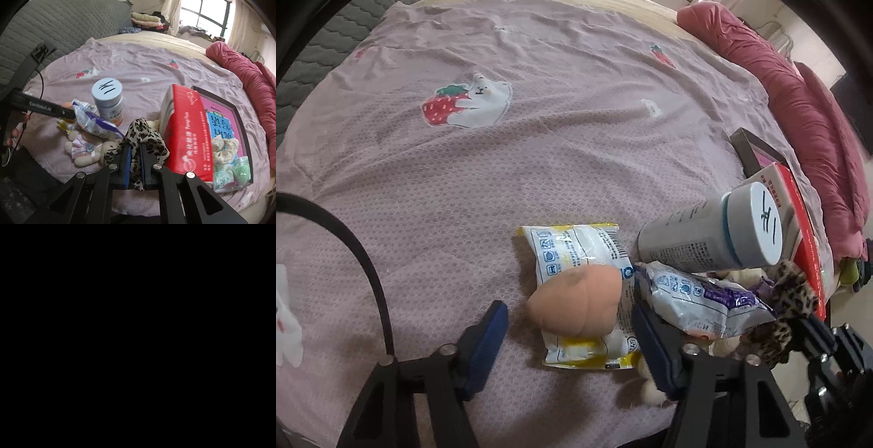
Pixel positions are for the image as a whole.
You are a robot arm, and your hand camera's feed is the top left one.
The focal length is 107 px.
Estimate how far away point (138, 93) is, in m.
0.301
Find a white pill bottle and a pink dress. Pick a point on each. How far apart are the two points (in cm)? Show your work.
White pill bottle: pixel (107, 102), depth ~ 15.0 cm
Pink dress: pixel (82, 149), depth ~ 15.9 cm
Offset in the image plane ~ 9.1 cm
Depth offset = 15.9 - 15.0 = 0.9 cm
Total distance = sqrt(offset in the image plane**2 + depth offset**2) = sqrt(9.1**2 + 0.9**2) = 9.1 cm
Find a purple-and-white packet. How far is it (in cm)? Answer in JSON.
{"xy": [96, 122], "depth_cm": 14.5}
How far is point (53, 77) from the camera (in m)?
0.325
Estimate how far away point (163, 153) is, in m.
0.115
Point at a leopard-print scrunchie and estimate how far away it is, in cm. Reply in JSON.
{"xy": [139, 132], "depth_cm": 11.8}
